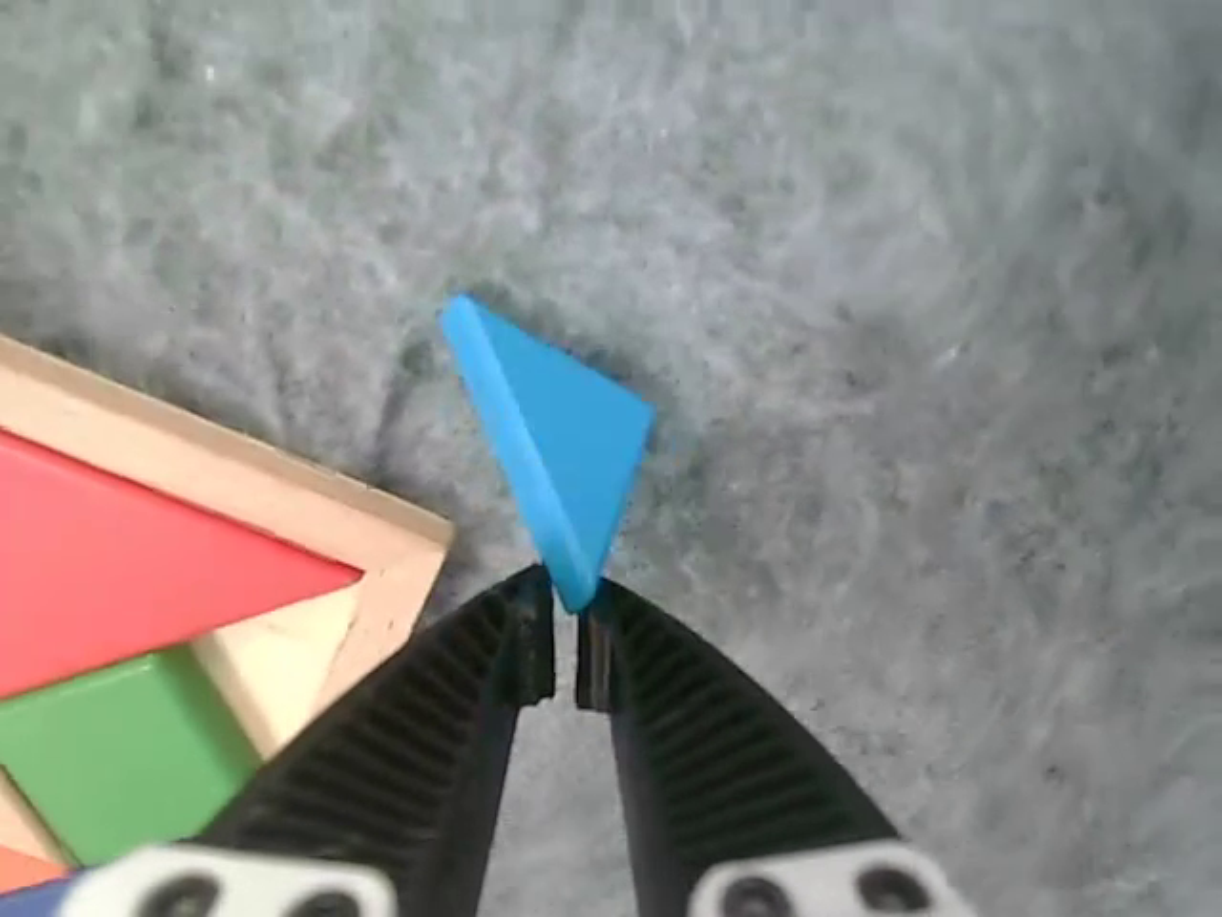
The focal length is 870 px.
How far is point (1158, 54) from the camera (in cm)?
12.2
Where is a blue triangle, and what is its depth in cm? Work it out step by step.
Pixel: (554, 438)
Edges: (498, 462), (640, 401)
Size in pixels = √((640 − 498)² + (462 − 401)²) = 155 px
Physical size ≈ 2.3 cm
Distance from the camera = focal length × physical size ÷ size in pixels = 870 × 2.3 ÷ 155 = 12.9 cm
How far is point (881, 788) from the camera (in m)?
0.168
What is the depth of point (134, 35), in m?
0.119
